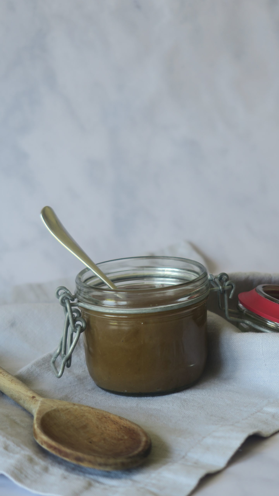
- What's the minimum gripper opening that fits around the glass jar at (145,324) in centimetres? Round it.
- ~10 cm
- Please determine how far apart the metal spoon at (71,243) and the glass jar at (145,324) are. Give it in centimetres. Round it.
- ~9 cm
